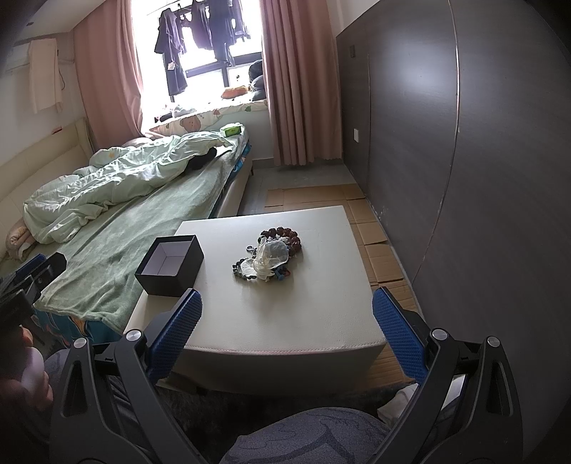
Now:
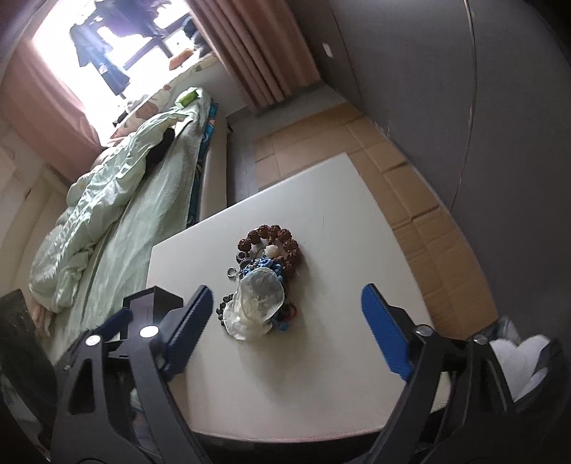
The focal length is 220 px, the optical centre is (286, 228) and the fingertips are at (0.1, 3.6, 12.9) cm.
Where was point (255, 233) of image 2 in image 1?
[274, 230]
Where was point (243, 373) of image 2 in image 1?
[240, 304]
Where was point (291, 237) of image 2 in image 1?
[297, 235]
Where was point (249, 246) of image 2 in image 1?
[268, 236]
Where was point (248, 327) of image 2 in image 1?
[259, 269]
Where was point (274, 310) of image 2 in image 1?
[279, 264]
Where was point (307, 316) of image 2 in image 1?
[295, 278]
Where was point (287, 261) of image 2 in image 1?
[292, 246]
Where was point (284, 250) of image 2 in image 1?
[291, 240]
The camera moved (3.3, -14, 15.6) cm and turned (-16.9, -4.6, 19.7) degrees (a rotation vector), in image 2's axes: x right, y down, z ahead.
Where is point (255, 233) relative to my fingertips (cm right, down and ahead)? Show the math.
Same point in image 1: (274, 230)
Lens distortion: small
With the camera's turn undone = (274, 230) rotated by (16.9, 4.6, -19.7) degrees = (281, 166)
Parallax in y = 166 − 233 = -67 px
Pixels from centre = 166 − 228 = -62 px
Depth = (focal length × move down − pixels from centre × move ahead) ÷ parallax = (220 × (-14) − (-62) × 15.6) ÷ (-67) = (-3080 − (-967.2)) ÷ (-67) = -2112.8 ÷ (-67) = 31.5 cm
Right of the camera = (x − centre x) × depth ÷ focal length = (255 − 286) × 31.5 ÷ 220 = -4.4 cm
Down from the camera = (y − centre y) × depth ÷ focal length = (233 − 228) × 31.5 ÷ 220 = 0.7 cm
From the fingertips = (right, down, depth) − fingertips = (-4.4, 0.7, 31.5) − (0.1, 3.6, 12.9) = (-4.5, -2.9, 18.6) cm
Would the fingertips close on that exact spot? no
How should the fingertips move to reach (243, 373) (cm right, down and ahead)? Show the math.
Same point in image 1: (240, 304)
Lens distortion: too large to triangulate
Depth by eye ≈ 21.9 cm
Right of the camera ≈ -5.2 cm
Down from the camera ≈ 17.4 cm
From the fingertips = (right, down, depth) − fingertips = (-5.2, 17.4, 21.9) − (0.1, 3.6, 12.9) = (-5.3, 13.8, 9.0) cm
Would the fingertips close on that exact spot? no
